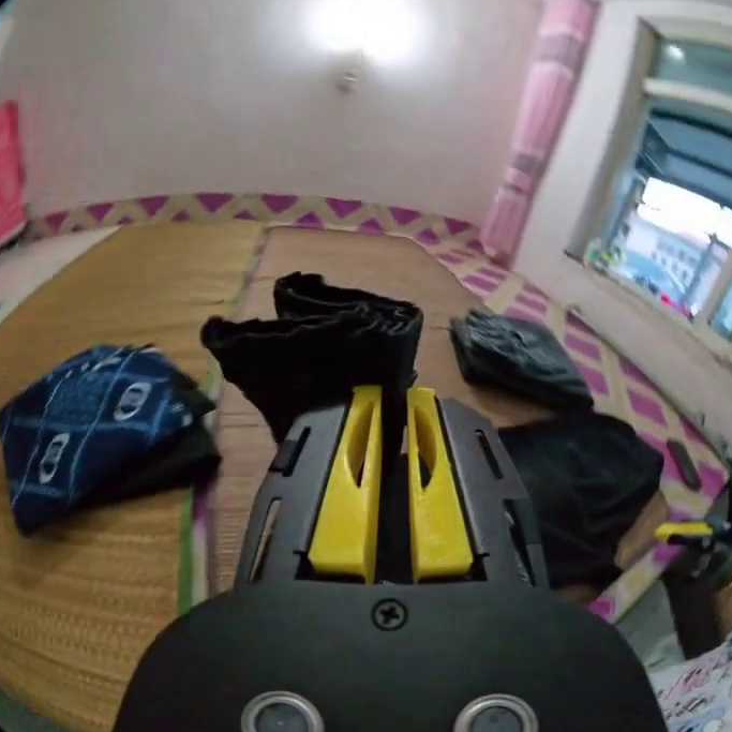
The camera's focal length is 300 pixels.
Query: which one is more distant point (x=391, y=247) or point (x=573, y=492)
Result: Point (x=391, y=247).
Query: So how far away from us is point (x=272, y=273) in this picture?
Result: Approximately 1.087 meters.
Query: Depth reading at point (x=153, y=392)?
Result: Approximately 0.425 meters.
Query: Taking depth into account, what's the distance between point (x=272, y=273) and point (x=391, y=247)?
Result: Approximately 0.843 meters.
Query: How far is point (x=612, y=274) from where the picture was taken?
Result: Approximately 1.255 meters.
Query: depth from camera for point (x=533, y=390)
Result: Approximately 0.685 meters.
Query: How far back from the lens is point (x=523, y=436)?
Result: Approximately 0.571 meters.
Query: How distant is point (x=153, y=392) from point (x=573, y=492)?
Result: Approximately 0.766 meters.
